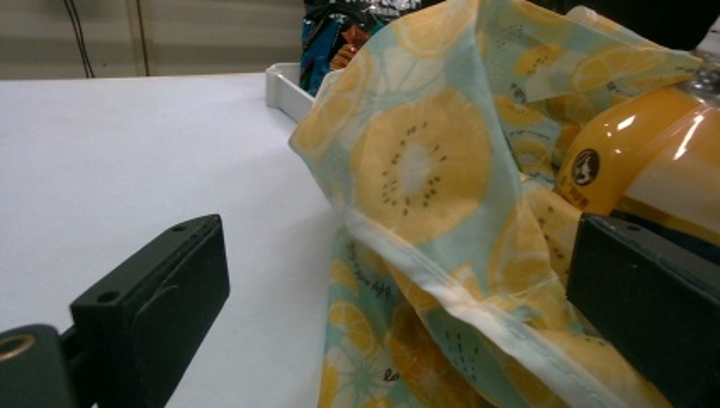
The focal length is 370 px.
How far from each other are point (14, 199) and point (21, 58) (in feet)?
4.119

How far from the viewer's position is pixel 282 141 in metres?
0.334

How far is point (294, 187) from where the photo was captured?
277 mm

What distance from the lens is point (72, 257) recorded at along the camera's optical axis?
7.42 inches

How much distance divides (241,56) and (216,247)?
1.687 meters

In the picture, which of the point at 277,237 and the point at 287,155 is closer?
the point at 277,237

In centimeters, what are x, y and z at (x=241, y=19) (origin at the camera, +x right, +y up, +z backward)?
(-48.1, 75.2, -149.3)

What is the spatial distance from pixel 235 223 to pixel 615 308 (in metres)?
0.206

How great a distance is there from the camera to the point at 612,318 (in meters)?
0.077

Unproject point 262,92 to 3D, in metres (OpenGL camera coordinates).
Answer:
(-0.112, 0.128, -0.422)

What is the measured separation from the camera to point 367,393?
15.0 cm

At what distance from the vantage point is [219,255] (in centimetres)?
8.9

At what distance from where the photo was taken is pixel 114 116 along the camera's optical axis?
0.319 m

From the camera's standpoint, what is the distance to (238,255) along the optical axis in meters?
0.211

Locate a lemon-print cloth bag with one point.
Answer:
(425, 170)

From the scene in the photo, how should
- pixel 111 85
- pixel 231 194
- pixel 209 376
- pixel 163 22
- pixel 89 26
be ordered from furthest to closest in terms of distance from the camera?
1. pixel 163 22
2. pixel 89 26
3. pixel 111 85
4. pixel 231 194
5. pixel 209 376

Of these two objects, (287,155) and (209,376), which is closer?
(209,376)
